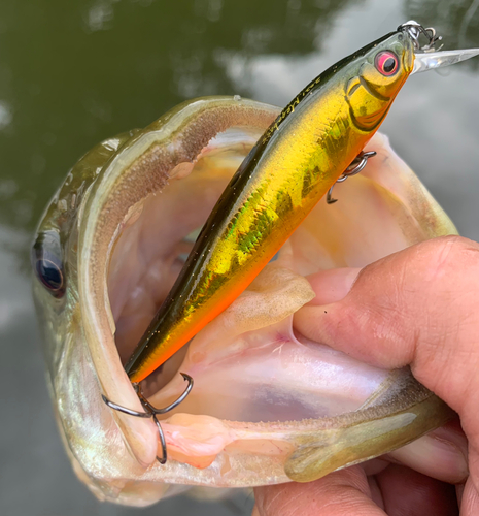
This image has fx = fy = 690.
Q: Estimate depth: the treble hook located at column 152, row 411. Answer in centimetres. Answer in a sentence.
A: The treble hook located at column 152, row 411 sits 13.7 cm from the camera.
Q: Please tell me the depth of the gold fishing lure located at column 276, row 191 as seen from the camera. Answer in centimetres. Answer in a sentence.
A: Seen from the camera, the gold fishing lure located at column 276, row 191 lies at a depth of 13.8 cm.
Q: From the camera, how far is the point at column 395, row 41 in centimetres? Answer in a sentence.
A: The distance from the camera to the point at column 395, row 41 is 13.3 cm.
